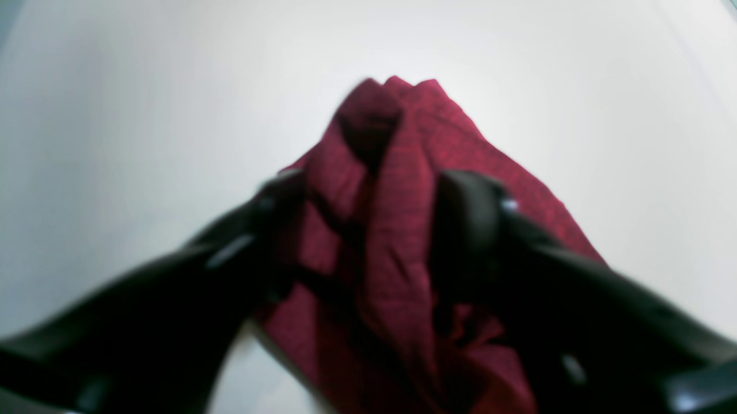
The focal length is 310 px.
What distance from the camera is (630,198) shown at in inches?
6.81

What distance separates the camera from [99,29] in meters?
0.134

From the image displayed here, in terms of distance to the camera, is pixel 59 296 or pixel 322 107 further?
pixel 322 107

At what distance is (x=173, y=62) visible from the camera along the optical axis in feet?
0.449

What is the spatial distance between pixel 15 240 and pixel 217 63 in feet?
0.329

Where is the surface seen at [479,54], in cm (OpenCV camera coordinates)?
(6.0, -9.0, 17.9)

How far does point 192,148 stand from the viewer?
0.419 feet

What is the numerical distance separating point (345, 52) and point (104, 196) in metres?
0.121

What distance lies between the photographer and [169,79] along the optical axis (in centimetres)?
13.4

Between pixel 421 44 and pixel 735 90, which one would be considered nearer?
pixel 421 44

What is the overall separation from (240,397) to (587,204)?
18.2 cm

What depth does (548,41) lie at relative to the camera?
0.641ft

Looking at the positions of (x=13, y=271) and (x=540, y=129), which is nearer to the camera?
(x=13, y=271)

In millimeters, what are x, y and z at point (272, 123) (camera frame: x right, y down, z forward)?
(-45, -38, 138)

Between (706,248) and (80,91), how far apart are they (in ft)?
1.064

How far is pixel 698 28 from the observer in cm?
24.4

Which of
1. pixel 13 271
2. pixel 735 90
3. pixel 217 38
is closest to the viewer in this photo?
pixel 13 271

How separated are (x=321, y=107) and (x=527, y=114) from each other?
0.113m

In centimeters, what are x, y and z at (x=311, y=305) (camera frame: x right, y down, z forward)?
(-2.2, 3.4, 11.0)

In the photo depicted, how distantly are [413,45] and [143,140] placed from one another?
136mm

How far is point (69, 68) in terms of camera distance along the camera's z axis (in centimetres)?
12.7

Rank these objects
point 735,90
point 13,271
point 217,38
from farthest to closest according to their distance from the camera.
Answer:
point 735,90 → point 217,38 → point 13,271

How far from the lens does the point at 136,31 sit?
137mm
